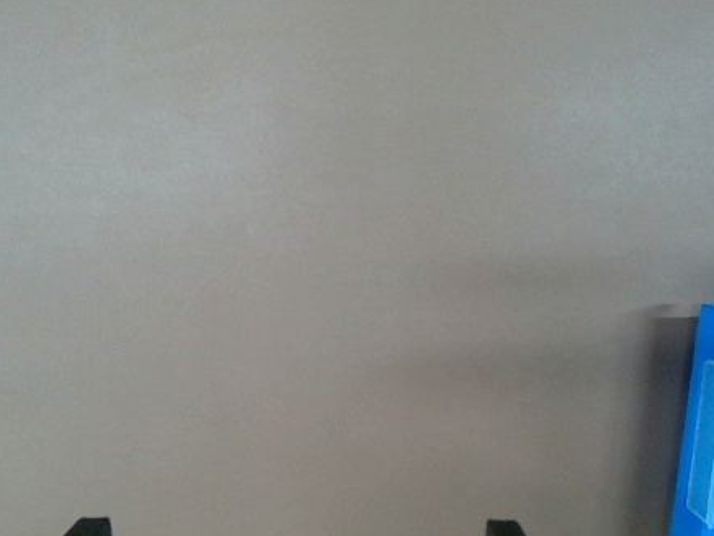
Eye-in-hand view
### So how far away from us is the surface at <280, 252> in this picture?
I'd say 57.0 cm.

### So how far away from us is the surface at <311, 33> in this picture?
I'd say 55.3 cm.

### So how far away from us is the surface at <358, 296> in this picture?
I'd say 57.3 cm.

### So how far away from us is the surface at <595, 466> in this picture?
I'd say 58.6 cm.

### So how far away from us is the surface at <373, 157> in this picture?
I'd say 56.3 cm.

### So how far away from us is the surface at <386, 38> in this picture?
I'd say 55.4 cm.

